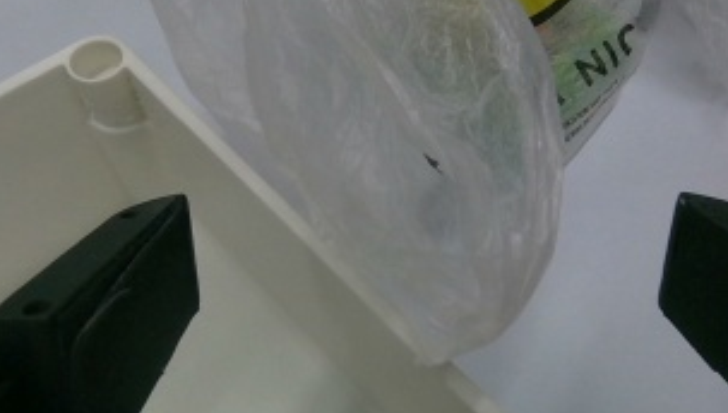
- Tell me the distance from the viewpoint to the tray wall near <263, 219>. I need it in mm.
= 153
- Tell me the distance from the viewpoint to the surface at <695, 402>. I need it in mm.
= 212
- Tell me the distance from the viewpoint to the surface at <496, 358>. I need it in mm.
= 212
